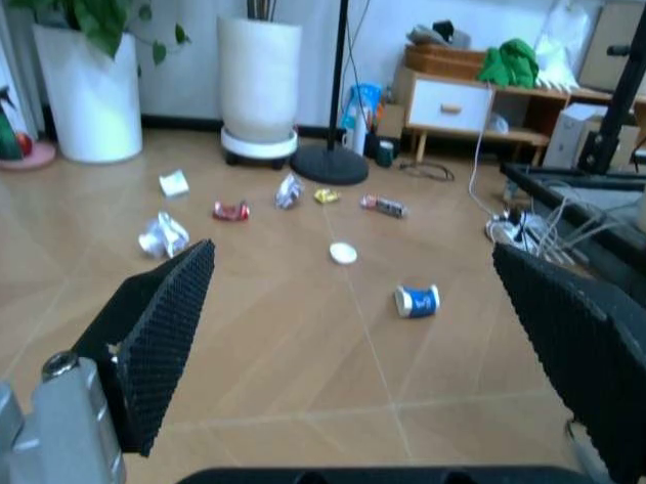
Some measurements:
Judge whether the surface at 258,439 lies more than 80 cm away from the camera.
No
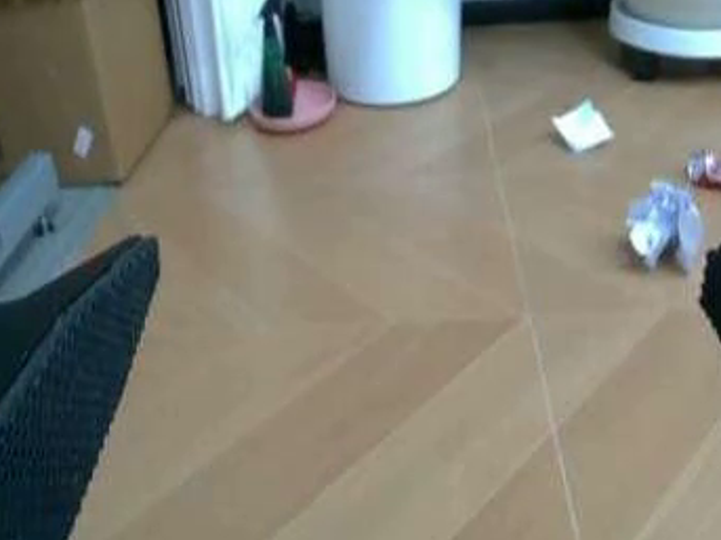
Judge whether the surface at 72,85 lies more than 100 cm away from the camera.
Yes
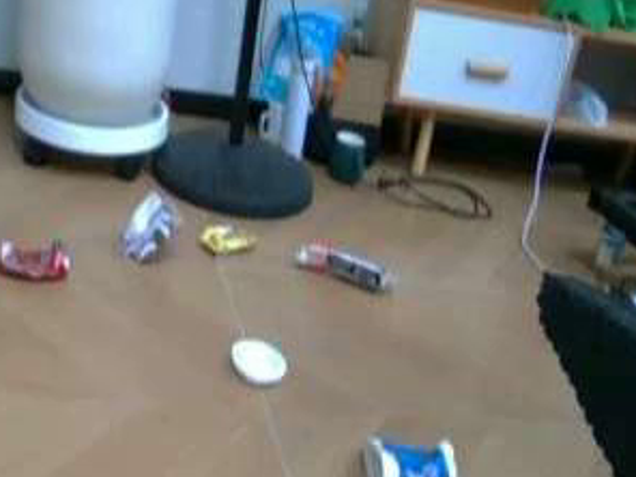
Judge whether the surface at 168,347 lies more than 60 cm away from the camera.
Yes
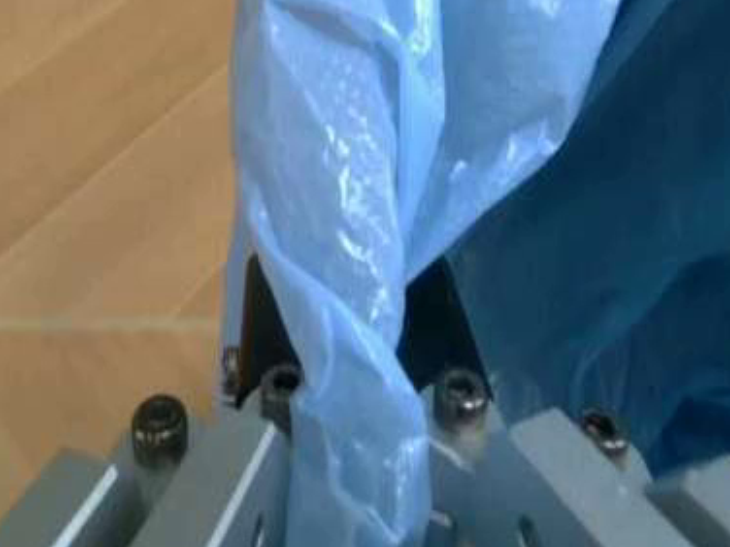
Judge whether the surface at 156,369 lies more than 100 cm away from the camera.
No
